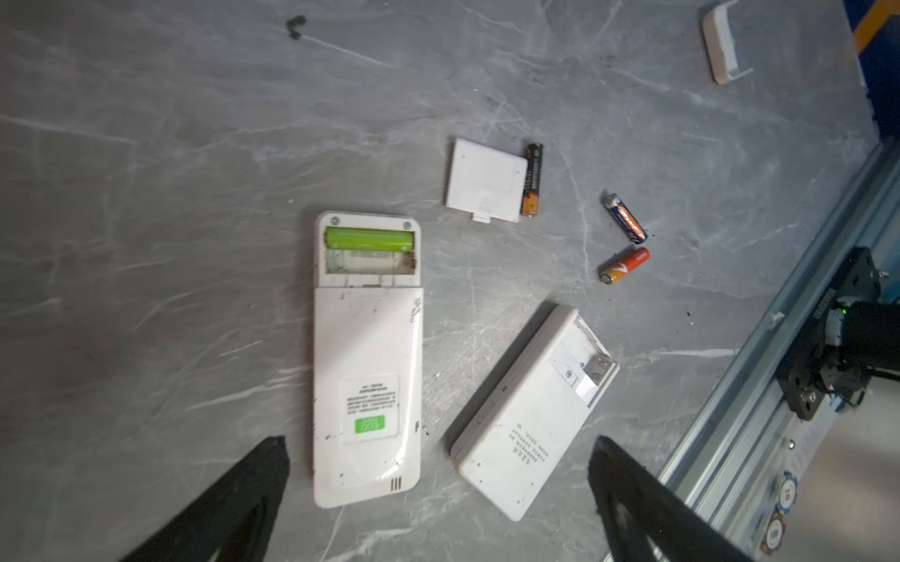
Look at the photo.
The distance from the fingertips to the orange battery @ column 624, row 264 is 20 cm.
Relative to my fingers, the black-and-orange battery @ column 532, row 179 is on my right.
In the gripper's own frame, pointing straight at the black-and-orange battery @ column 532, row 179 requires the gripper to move up.
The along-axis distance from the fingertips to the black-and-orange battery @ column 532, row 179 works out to 14 cm.
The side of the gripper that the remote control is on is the left.
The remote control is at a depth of 16 cm.
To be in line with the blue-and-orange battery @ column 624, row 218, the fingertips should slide 14 cm right.
